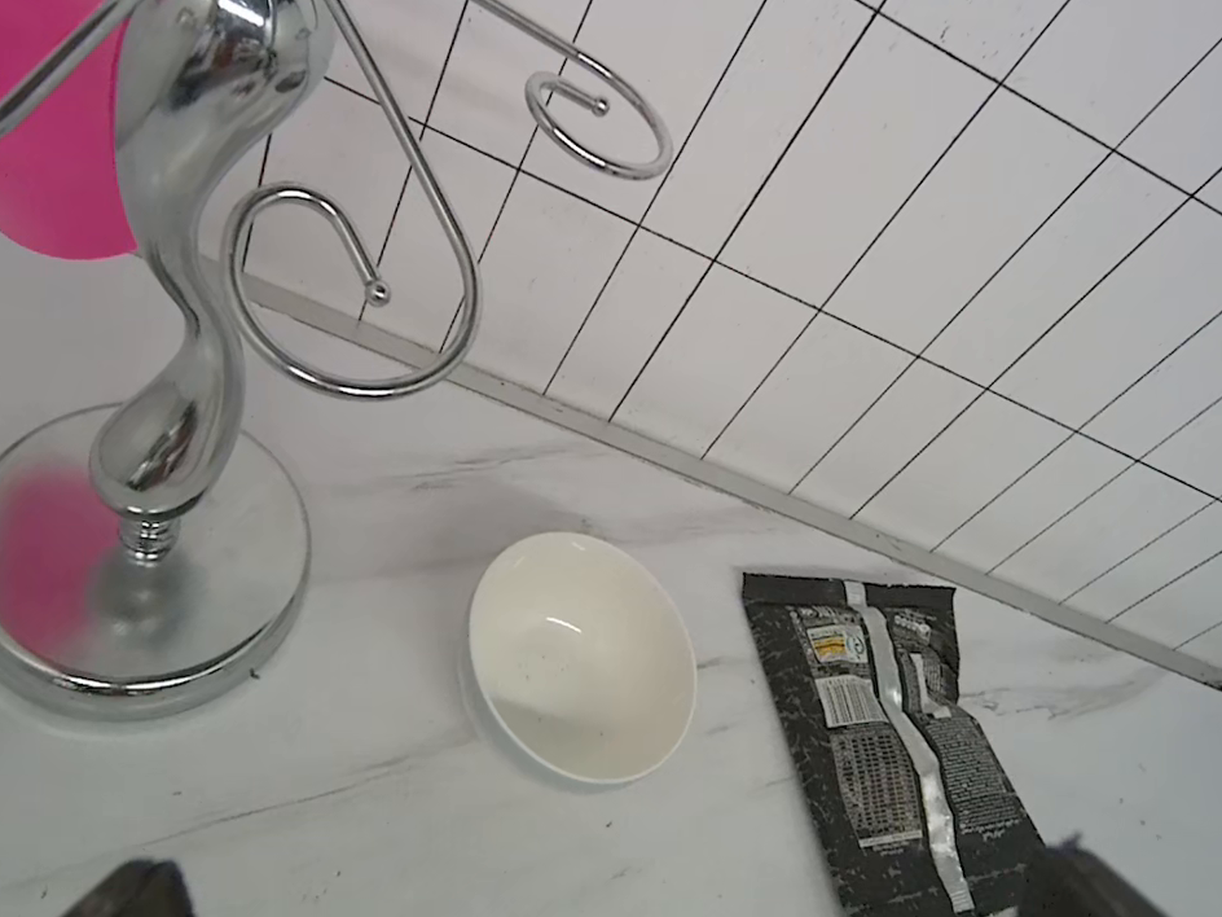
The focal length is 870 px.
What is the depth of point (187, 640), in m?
0.382
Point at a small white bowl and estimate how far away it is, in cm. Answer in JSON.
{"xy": [584, 674], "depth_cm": 45.6}
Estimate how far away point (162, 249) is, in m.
0.263
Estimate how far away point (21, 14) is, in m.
0.255
